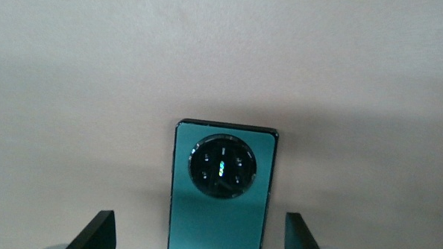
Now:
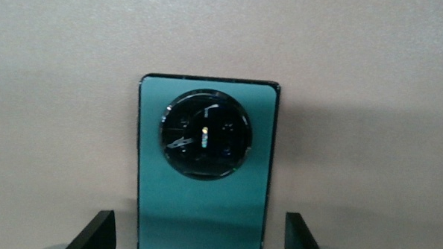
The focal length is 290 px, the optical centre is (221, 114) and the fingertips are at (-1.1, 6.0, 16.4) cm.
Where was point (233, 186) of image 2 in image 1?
[241, 204]
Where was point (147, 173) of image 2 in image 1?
[178, 191]
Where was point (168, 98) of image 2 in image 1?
[196, 139]
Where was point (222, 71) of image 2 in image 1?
[236, 117]
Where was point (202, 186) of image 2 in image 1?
[218, 203]
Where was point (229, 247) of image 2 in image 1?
[236, 248]
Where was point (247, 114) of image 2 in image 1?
[253, 152]
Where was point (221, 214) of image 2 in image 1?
[231, 224]
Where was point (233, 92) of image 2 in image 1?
[244, 137]
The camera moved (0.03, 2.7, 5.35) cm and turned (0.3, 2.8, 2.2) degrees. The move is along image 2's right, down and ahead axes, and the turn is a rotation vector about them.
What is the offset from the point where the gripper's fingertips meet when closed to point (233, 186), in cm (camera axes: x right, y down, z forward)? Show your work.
Same point in image 1: (241, 204)
Lens distortion: small
Without the rotation = (241, 204) rotated by (-0.3, -2.8, -2.2) degrees = (230, 205)
Parallax in y = 205 - 186 = 19 px
Pixels from centre = 205 - 114 = 91 px
Depth = (focal length * move down - pixels from centre * move ahead) / parallax = (290 * 2.7 - 91 * 5.35) / 19 = (783 - 486.85) / 19 = 296.15 / 19 = 15.6 cm
Right of the camera = (x - centre x) * depth / focal length = (233 - 221) * 15.6 / 290 = 0.6 cm
Down from the camera = (y - centre y) * depth / focal length = (186 - 114) * 15.6 / 290 = 3.9 cm
From the fingertips = (right, down, depth) - fingertips = (0.6, 3.9, 15.6) - (-1.1, 6.0, 16.4) = (1.7, -2.1, -0.8) cm
Between the fingers? no
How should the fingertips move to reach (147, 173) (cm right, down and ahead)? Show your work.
Same point in image 1: (178, 191)
Lens distortion: small
Without the rotation = (178, 191) rotated by (-0.3, -2.8, -2.2) degrees = (166, 195)
Parallax in y = 195 - 173 = 22 px
Pixels from centre = 195 - 114 = 81 px
Depth = (focal length * move down - pixels from centre * move ahead) / parallax = (290 * 2.7 - 81 * 5.35) / 22 = (783 - 433.35) / 22 = 349.65 / 22 = 15.9 cm
Right of the camera = (x - centre x) * depth / focal length = (147 - 221) * 15.9 / 290 = -4.1 cm
Down from the camera = (y - centre y) * depth / focal length = (173 - 114) * 15.9 / 290 = 3.2 cm
From the fingertips = (right, down, depth) - fingertips = (-4.1, 3.2, 15.9) - (-1.1, 6.0, 16.4) = (-3.0, -2.8, -0.5) cm
Between the fingers? no
